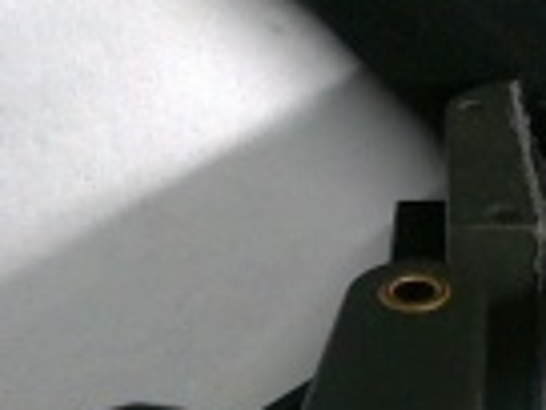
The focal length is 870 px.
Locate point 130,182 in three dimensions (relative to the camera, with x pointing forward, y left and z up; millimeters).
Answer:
(108, 16, 3)

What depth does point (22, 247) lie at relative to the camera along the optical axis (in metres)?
0.104

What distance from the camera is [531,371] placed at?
76 millimetres

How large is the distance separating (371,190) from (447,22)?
27 mm

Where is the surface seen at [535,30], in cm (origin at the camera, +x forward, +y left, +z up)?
(10.3, -3.2, 2.2)

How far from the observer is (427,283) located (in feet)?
0.234

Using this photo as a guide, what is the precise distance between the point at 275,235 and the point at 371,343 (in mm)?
46

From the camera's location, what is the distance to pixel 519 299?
0.074m

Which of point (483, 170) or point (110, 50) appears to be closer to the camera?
point (483, 170)

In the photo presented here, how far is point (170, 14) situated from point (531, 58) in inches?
1.78

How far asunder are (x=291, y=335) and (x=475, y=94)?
37 mm

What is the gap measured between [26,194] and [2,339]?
0.051 ft

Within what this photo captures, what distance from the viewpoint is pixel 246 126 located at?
0.112m

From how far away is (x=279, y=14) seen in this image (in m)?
0.105

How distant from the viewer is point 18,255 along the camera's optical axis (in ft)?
0.339

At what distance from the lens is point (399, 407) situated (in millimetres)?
59

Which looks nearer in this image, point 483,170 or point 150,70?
point 483,170

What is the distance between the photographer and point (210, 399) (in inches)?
4.19

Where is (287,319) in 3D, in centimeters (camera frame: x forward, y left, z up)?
(11.0, -0.2, -1.4)

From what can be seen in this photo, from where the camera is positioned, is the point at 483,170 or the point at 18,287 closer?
the point at 483,170
